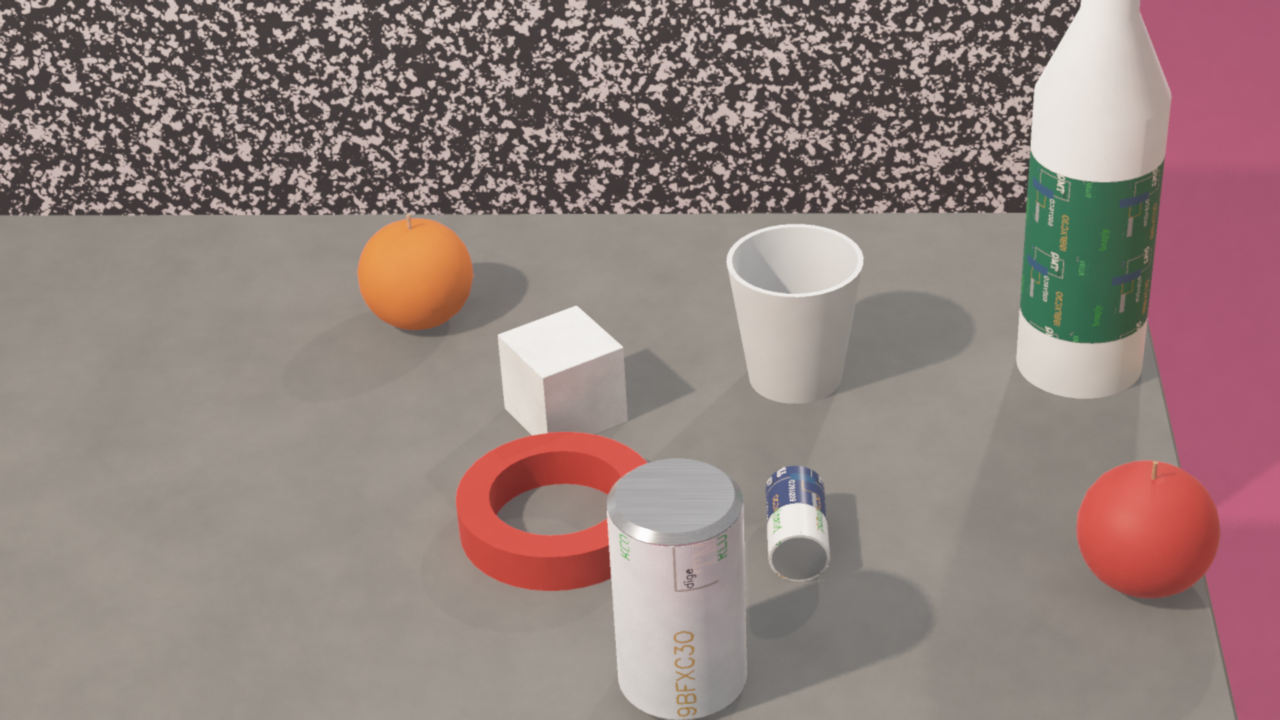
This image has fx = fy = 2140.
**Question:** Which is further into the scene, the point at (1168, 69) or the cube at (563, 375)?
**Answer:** The point at (1168, 69) is the farther one.

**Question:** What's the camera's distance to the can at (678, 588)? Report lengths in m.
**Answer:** It's 1.02 m away.

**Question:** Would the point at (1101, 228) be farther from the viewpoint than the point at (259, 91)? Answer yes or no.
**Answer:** No

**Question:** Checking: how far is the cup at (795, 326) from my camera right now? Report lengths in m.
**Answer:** Looks like 1.26 m.

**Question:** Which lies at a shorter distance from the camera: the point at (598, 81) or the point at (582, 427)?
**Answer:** Looks like the point at (582, 427).

